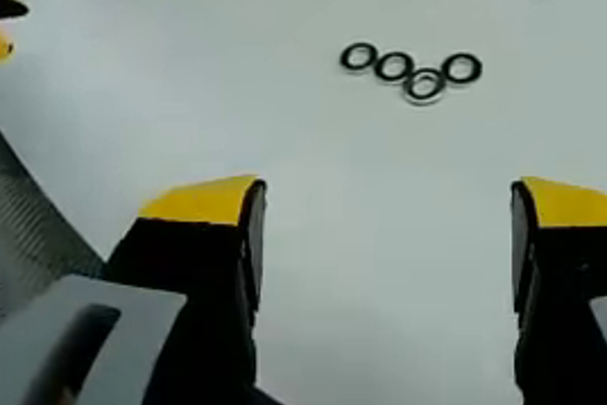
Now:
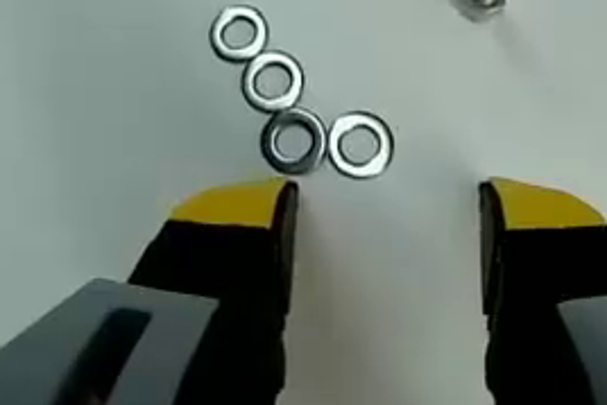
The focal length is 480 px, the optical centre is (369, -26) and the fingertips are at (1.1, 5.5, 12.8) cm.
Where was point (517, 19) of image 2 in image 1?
out of view
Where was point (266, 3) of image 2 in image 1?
[361, 34]
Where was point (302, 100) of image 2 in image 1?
[415, 65]
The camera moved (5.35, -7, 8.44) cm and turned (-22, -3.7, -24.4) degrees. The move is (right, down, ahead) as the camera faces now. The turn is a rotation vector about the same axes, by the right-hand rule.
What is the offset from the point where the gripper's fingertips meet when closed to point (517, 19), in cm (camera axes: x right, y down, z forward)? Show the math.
Same point in image 1: out of view, so can't triangulate
Estimated depth ≈ 15.5 cm
Right of the camera = (x − centre x) × depth / focal length = (517 − 369) × 15.5 / 480 = 4.8 cm
Down from the camera = (y − centre y) × depth / focal length = (19 − (-26)) × 15.5 / 480 = 1.5 cm
Offset = (right, down, depth) − fingertips = (4.8, 1.5, 15.5) − (1.1, 5.5, 12.8) = (3.7, -4.0, 2.7) cm
Between the fingers? no
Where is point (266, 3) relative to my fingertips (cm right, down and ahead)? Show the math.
Same point in image 1: (361, 34)
Lens distortion: small
Without the rotation = (361, 34) rotated by (22, 3.7, 24.4) degrees = (407, -150)
Parallax in y = -150 − 3 = -153 px
Pixels from centre = -150 − (-26) = -124 px
Depth = (focal length × move down − pixels from centre × move ahead) / parallax = (480 × (-7) − (-124) × 8.44) / (-153) = (-3360 − (-1046.56)) / (-153) = -2313.44 / (-153) = 15.1 cm
Right of the camera = (x − centre x) × depth / focal length = (266 − 369) × 15.1 / 480 = -3.2 cm
Down from the camera = (y − centre y) × depth / focal length = (3 − (-26)) × 15.1 / 480 = 0.9 cm
Offset = (right, down, depth) − fingertips = (-3.2, 0.9, 15.1) − (1.1, 5.5, 12.8) = (-4.3, -4.6, 2.3) cm
Between the fingers? no
